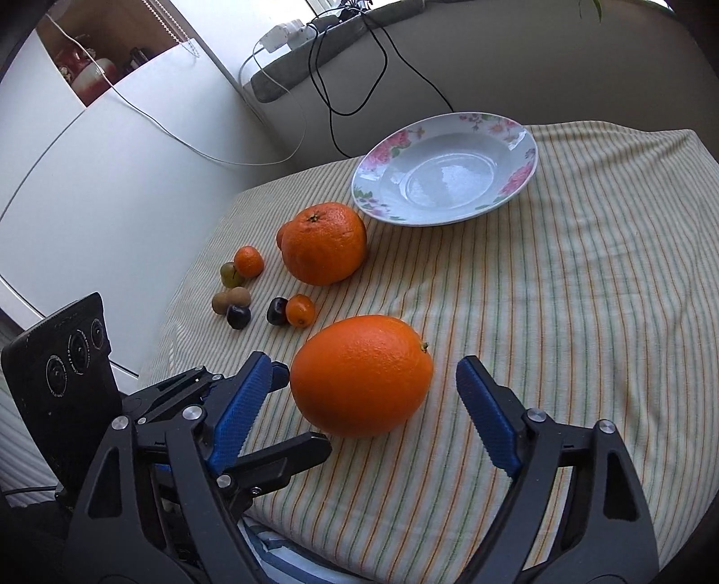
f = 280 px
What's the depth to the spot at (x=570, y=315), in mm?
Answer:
130
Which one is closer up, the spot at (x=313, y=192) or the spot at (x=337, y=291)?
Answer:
spot at (x=337, y=291)
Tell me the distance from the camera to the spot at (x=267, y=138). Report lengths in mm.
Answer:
592
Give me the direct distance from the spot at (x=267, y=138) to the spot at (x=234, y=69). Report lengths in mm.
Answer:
211
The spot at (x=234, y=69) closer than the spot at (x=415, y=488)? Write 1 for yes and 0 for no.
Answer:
0
